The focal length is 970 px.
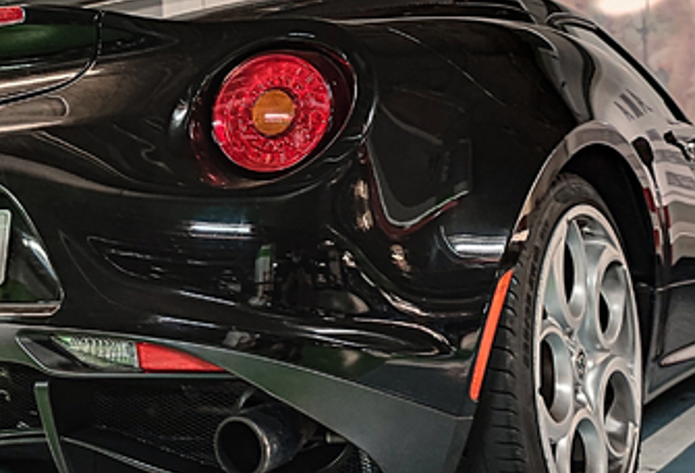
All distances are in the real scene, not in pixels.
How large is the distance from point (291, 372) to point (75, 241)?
0.37m

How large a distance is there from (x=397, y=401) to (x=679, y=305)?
1089 millimetres

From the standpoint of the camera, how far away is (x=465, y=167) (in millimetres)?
1428

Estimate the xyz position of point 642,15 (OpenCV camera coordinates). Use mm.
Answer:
(1951, -1472, 6541)

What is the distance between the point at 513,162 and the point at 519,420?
38 cm

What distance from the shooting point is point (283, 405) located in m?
1.34

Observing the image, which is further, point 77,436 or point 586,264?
point 586,264

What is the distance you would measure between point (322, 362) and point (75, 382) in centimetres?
37

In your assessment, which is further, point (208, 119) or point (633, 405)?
point (633, 405)

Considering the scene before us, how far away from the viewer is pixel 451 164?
4.66ft

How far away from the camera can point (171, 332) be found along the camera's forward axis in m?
1.30

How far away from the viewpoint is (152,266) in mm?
1342

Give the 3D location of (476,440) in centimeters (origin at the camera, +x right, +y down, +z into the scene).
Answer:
(19, 31, 149)

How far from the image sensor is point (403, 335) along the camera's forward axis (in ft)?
4.40

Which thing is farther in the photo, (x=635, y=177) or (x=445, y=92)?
(x=635, y=177)

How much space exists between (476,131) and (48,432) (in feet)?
2.50

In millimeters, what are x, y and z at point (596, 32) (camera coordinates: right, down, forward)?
(681, -562, 2693)

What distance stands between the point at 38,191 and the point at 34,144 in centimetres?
8

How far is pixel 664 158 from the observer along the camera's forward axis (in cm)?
219

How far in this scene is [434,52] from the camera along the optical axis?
1.51m

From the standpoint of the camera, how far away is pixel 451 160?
4.66 ft
